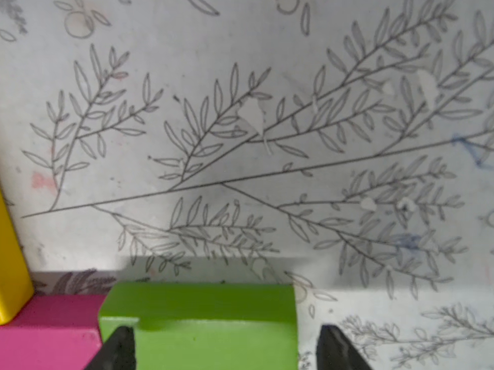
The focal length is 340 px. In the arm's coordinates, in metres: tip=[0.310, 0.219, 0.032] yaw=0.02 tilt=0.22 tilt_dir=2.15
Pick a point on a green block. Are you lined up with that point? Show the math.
Green block: pixel (206, 342)
Where the gripper would land: (230, 332)
Error right in the picture ~ -0.007 m
Error up in the picture ~ -0.004 m
Picture right, in the arm's axes = (cos(yaw), sin(yaw)) = (cos(0.02), sin(0.02)) = (1.000, 0.020)
Picture up, in the arm's axes = (-sin(yaw), cos(yaw)) = (-0.020, 1.000)
Move = error right * picture right + error up * picture up = -0.007 * (1.000, 0.020) + (-0.004) * (-0.020, 1.000) = (-0.007, -0.004) m
New position = tip + move = (0.310, 0.219) + (-0.007, -0.004) = (0.303, 0.215) m
Distance to move = sqrt((-0.007)**2 + (-0.004)**2) = 0.008 m
Lined up (within 0.02 m)? 0.008 < 0.02, so yes
